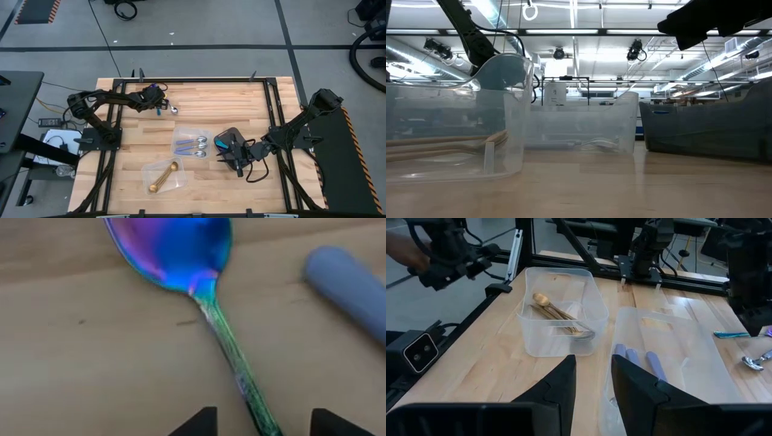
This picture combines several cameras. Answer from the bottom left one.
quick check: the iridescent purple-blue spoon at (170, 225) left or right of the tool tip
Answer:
Going by the photo, left.
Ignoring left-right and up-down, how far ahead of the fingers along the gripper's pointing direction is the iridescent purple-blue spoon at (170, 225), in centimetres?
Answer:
2 cm from the fingertips.
